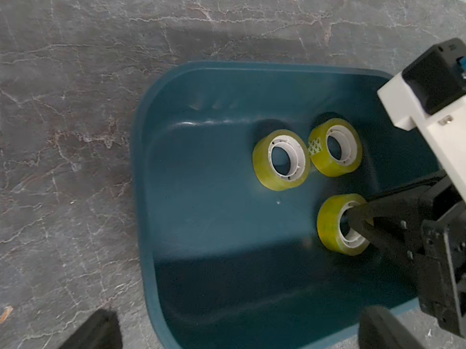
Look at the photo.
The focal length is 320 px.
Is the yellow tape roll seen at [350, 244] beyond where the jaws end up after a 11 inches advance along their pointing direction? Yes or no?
No.
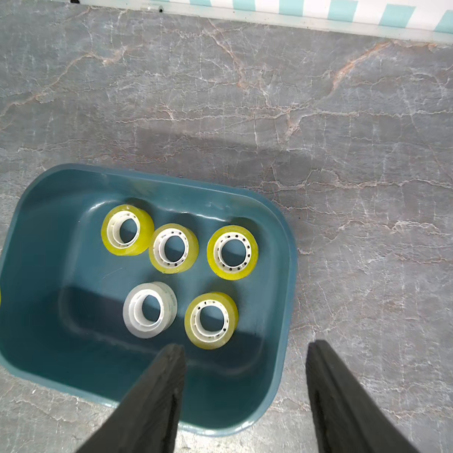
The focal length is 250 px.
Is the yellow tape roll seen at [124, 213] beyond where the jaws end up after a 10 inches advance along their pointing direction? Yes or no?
No.
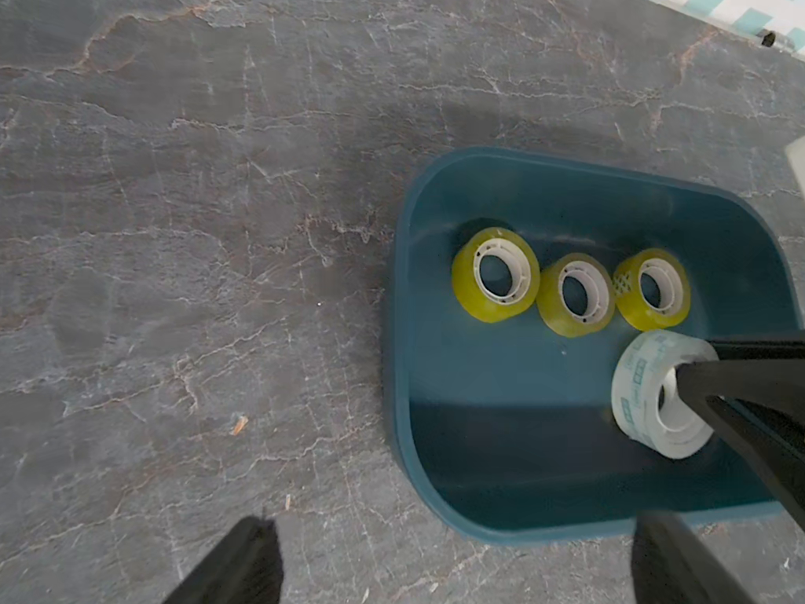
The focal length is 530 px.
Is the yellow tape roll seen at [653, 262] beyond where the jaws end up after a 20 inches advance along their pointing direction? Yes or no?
No.
